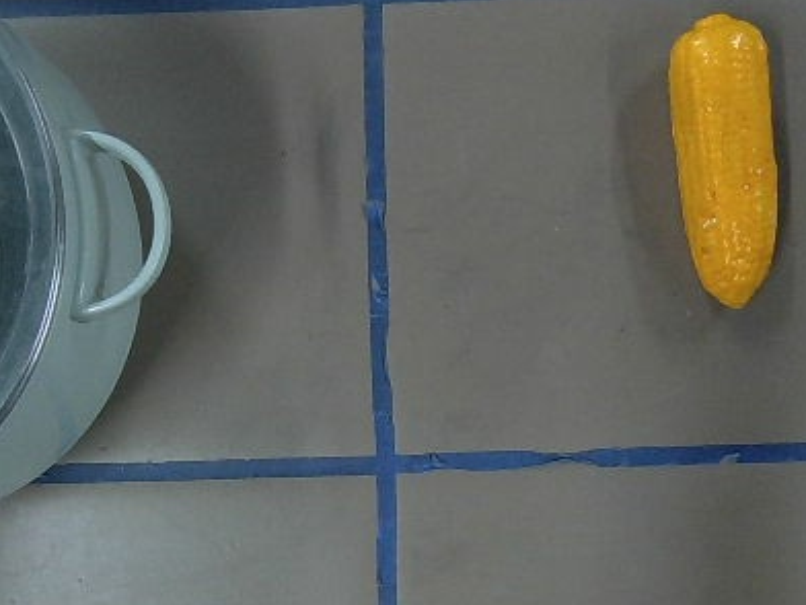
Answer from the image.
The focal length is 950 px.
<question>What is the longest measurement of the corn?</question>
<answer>Best guess, 138 mm.</answer>
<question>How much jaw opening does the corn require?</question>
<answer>Approximately 46 mm.</answer>
